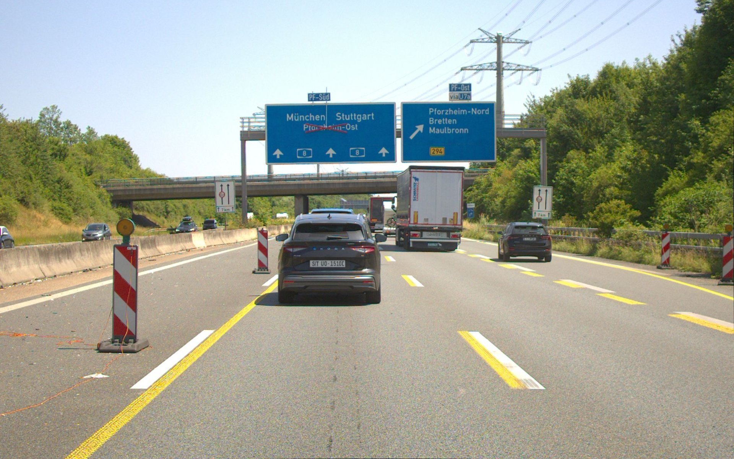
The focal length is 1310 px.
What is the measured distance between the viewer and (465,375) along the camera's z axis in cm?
1261

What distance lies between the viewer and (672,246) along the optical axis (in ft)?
140

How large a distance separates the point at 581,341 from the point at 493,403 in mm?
5887

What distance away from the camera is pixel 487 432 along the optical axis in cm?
930

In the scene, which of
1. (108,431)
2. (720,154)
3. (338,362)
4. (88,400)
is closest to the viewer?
(108,431)

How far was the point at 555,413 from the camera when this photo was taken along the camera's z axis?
1029 cm

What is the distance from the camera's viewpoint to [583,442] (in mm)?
8905

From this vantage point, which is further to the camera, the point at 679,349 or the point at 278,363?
the point at 679,349

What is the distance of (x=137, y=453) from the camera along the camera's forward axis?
8444mm

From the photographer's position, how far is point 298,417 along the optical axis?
9.90 meters

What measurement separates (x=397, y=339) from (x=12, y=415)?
22.7 feet

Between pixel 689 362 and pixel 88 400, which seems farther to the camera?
pixel 689 362

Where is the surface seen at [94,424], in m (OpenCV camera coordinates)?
(-1.96, 1.44, 9.52)

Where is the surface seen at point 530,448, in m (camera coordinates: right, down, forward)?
(1.10, 1.47, 8.68)

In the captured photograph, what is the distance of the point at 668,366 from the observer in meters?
13.7

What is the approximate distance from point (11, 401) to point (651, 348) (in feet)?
26.5

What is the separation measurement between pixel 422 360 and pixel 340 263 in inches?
322

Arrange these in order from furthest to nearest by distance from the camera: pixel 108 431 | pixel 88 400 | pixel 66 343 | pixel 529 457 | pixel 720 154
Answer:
pixel 720 154, pixel 66 343, pixel 88 400, pixel 108 431, pixel 529 457

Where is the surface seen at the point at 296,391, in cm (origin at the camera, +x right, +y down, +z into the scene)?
(-60, 145, 1149)

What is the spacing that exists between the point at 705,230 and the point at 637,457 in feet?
128

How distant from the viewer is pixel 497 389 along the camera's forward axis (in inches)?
462

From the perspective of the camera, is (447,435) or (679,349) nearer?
(447,435)

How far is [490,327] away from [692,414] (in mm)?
7812
